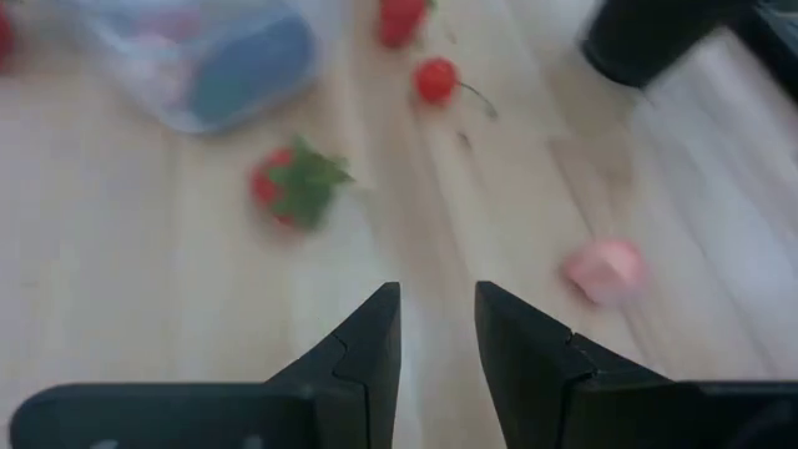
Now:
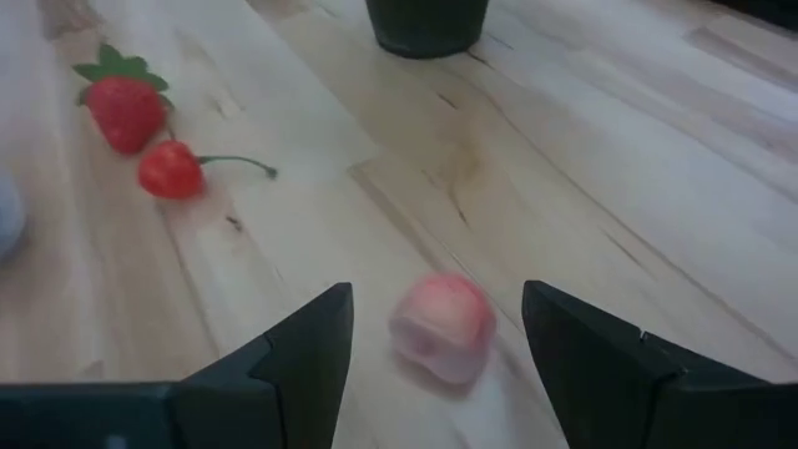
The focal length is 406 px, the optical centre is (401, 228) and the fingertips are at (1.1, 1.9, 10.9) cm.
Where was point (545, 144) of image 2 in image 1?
[676, 185]
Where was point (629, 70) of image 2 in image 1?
[747, 160]
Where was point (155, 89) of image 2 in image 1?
[424, 3]
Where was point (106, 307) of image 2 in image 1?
[373, 157]
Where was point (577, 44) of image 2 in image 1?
[720, 122]
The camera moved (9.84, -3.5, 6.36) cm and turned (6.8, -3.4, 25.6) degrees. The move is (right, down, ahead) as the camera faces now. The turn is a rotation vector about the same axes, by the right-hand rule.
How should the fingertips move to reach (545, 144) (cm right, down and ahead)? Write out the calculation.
Same point in image 1: (676, 185)
Lens distortion: small
Corrected for the turn = (676, 185) rotated by (-6.8, 3.4, -25.6) degrees = (668, 109)
Parallax in x = 668 - 545 = 123 px
Pixels from centre = 668 - 401 = 267 px
Depth = (focal length · move right - pixels from centre · move ahead) / parallax = (406 · 9.84 - 267 · 6.36) / 123 = (3995.04 - 1698.12) / 123 = 2296.92 / 123 = 18.7 cm
Right of the camera = (x - centre x) · depth / focal length = (545 - 401) · 18.7 / 406 = 6.6 cm
Down from the camera = (y - centre y) · depth / focal length = (144 - 228) · 18.7 / 406 = -3.9 cm
From the fingertips = (right, down, depth) - fingertips = (6.6, -3.9, 18.7) - (1.1, 1.9, 10.9) = (5.5, -5.8, 7.8) cm
Between the fingers? no
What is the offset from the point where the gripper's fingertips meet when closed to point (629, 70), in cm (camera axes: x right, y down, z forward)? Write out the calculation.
Same point in image 1: (747, 160)
Lens distortion: small
Corrected for the turn = (747, 160) rotated by (-6.8, 3.4, -25.6) degrees = (722, 56)
Parallax in x = 722 - 629 = 93 px
Pixels from centre = 722 - 401 = 321 px
Depth = (focal length · move right - pixels from centre · move ahead) / parallax = (406 · 9.84 - 321 · 6.36) / 93 = (3995.04 - 2041.56) / 93 = 1953.48 / 93 = 21.0 cm
Right of the camera ≈ 11.9 cm
Down from the camera ≈ -8.3 cm
From the fingertips = (right, down, depth) - fingertips = (11.9, -8.3, 21.0) - (1.1, 1.9, 10.9) = (10.8, -10.2, 10.1) cm
Between the fingers? no
